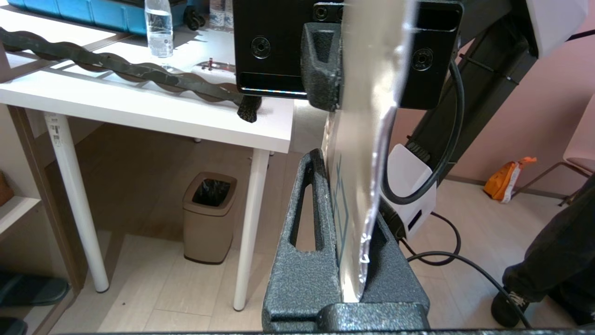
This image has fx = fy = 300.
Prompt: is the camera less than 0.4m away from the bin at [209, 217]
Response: nope

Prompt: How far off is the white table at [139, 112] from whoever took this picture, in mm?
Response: 591mm

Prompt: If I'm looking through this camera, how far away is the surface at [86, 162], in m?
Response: 1.429m

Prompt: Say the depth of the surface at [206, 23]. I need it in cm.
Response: 127.5cm

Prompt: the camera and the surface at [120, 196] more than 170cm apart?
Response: nope

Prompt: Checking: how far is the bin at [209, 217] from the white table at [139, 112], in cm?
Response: 49.9cm

